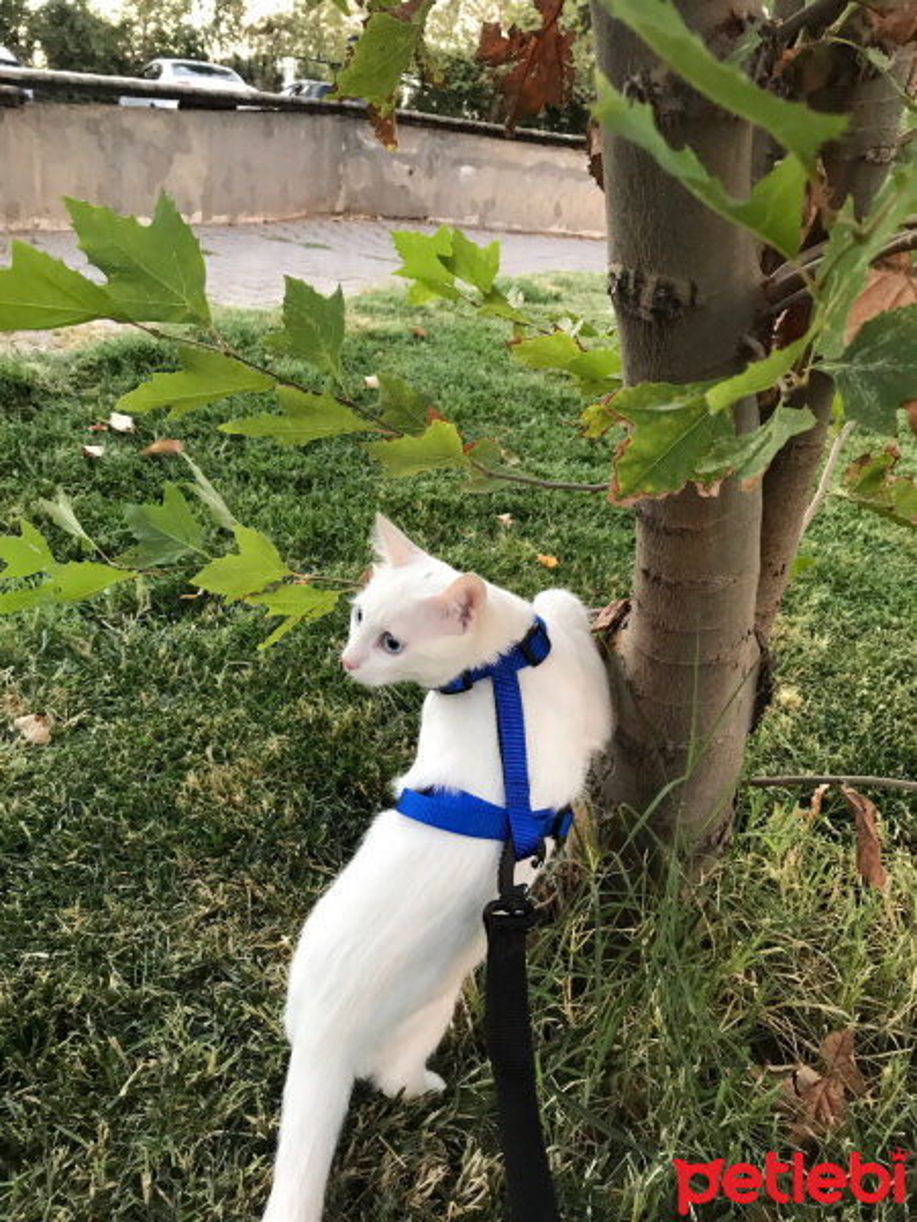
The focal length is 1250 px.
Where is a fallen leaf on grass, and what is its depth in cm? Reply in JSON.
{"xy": [822, 1088], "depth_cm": 95.4}
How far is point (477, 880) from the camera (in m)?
0.877
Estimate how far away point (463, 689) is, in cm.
92.4
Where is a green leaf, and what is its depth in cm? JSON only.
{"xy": [706, 186], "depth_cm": 48.1}
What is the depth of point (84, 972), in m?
1.088
